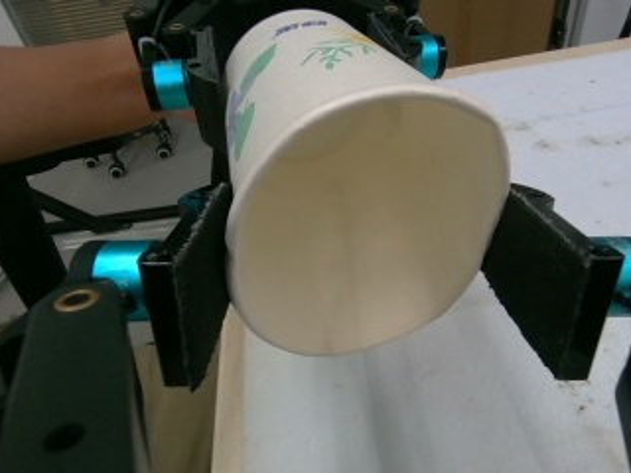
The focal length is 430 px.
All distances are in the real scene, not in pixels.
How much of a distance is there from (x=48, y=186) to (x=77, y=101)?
6.456 ft

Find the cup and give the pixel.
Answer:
(363, 225)

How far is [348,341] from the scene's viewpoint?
102mm

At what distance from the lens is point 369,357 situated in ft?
0.695

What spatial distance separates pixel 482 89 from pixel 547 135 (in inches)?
4.67

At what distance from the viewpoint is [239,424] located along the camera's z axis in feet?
0.640

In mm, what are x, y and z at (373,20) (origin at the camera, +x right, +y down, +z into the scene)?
(20, -75, 148)

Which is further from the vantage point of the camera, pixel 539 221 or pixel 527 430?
pixel 527 430

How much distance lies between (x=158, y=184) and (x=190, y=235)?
1.871 meters

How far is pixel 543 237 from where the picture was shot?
0.271 feet

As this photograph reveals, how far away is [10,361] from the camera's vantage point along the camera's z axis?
0.069 m

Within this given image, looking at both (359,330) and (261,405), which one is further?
(261,405)

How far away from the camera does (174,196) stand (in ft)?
5.642

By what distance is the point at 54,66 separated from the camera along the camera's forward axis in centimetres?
29.3

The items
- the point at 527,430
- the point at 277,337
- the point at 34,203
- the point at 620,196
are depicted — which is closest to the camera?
the point at 277,337

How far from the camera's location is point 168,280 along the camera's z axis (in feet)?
0.229

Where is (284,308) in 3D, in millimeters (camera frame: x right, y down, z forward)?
(-7, 16, 93)
